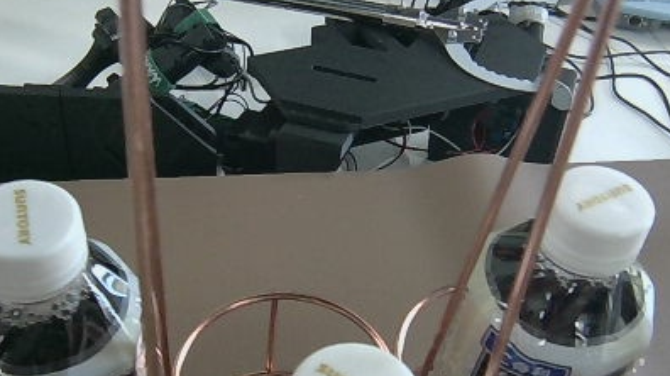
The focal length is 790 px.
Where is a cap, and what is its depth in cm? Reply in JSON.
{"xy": [26, 239], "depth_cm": 20.3}
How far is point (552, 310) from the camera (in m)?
0.241
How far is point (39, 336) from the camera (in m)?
0.220
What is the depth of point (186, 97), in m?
0.741
